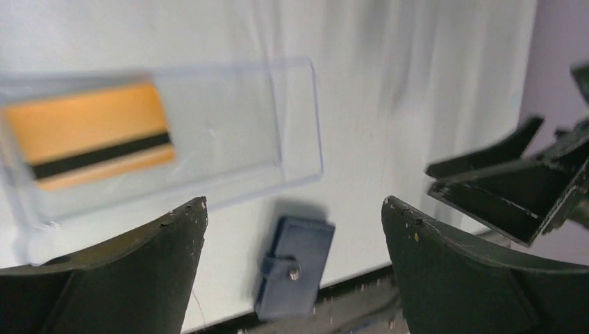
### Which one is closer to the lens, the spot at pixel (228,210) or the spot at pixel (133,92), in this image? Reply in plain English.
That's the spot at pixel (133,92).

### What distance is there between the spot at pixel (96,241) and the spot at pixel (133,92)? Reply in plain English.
It's about 11.2 cm.

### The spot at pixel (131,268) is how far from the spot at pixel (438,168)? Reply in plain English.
Estimated: 31.4 cm.

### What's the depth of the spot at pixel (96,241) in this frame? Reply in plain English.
It's roughly 21.7 cm from the lens.

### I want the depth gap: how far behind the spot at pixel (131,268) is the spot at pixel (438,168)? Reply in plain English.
Depth difference is 24.1 cm.

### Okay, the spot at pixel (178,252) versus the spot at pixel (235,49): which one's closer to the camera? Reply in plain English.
The spot at pixel (178,252) is the nearer one.

